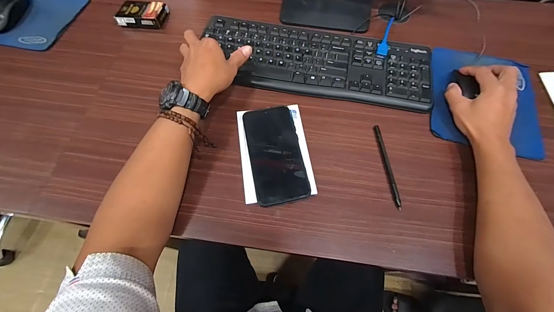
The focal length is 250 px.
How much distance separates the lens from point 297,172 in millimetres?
373

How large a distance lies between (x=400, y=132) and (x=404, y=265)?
0.208m

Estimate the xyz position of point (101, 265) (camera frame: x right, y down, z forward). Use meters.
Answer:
(-0.183, 0.114, 0.259)

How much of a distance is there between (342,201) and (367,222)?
4.5 cm

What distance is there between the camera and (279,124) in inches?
15.96

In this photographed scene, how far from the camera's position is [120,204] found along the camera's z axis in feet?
0.940

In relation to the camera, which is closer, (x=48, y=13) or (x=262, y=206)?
(x=262, y=206)

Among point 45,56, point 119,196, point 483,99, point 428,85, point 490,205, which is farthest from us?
point 45,56

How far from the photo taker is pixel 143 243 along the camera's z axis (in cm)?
29.8

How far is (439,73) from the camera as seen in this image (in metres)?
0.475

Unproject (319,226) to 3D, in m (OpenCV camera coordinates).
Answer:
(0.061, 0.100, 0.354)

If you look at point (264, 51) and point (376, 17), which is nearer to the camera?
point (264, 51)

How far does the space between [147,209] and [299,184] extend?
0.667 ft

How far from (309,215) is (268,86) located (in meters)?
0.239

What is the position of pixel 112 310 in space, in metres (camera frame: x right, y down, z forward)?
(-0.153, 0.144, 0.232)

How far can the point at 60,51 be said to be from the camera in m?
0.502

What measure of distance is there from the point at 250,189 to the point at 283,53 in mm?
264

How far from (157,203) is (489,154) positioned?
45.6 centimetres

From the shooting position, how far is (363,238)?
0.349m

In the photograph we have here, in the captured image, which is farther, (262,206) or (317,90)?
(317,90)

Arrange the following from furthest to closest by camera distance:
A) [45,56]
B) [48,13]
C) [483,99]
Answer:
[48,13] > [45,56] > [483,99]

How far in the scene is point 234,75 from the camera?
0.396m

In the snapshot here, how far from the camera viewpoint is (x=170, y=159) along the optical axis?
0.321 meters
